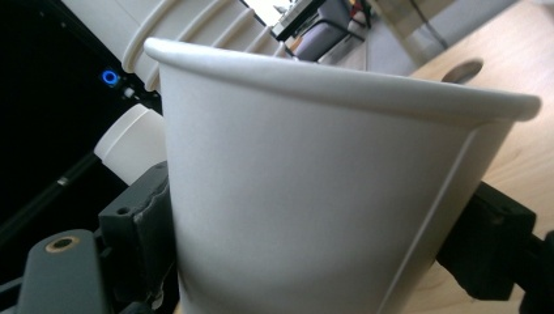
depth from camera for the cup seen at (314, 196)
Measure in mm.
Approximately 52 millimeters

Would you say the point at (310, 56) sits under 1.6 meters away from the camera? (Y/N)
N

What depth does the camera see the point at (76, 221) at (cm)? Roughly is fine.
Approximately 100 centimeters

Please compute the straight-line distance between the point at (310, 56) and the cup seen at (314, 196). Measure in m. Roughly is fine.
Approximately 3.49 meters

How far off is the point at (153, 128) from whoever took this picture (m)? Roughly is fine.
Approximately 0.24 meters

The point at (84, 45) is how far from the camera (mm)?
Approximately 1307 millimeters

